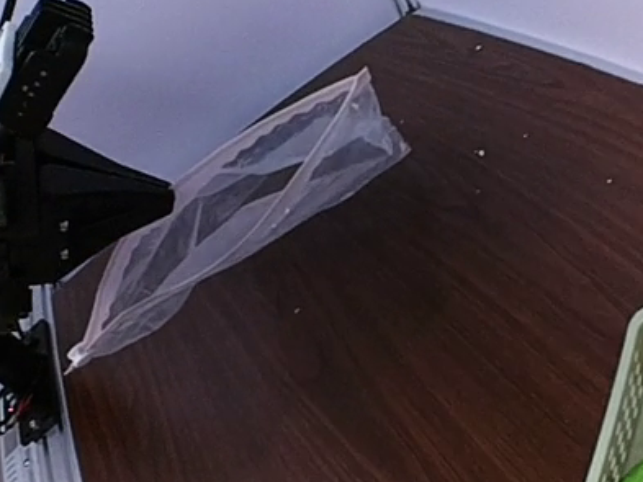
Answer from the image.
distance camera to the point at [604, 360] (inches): 13
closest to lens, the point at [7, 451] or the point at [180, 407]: point at [180, 407]
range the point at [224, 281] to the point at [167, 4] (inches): 16
